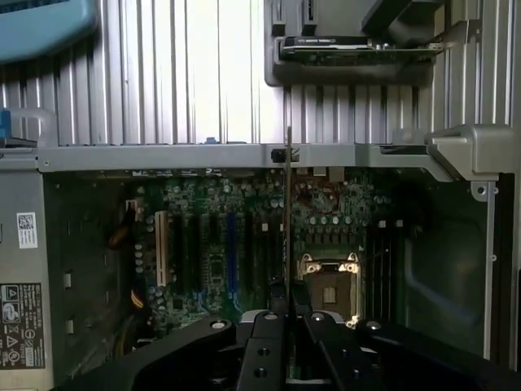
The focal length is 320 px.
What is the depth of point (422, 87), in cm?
39.7
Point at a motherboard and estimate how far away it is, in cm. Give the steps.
Location: (208, 230)
Edges: (132, 254), (365, 248)
Size in pixels = √((365 - 132)² + (254 - 248)²) = 233 px
Real size ≈ 27.5 cm
Depth = focal length · real size / size in pixels = 320 · 27.5 / 233 = 37.8 cm
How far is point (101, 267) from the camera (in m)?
0.31
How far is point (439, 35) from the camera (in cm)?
31.3
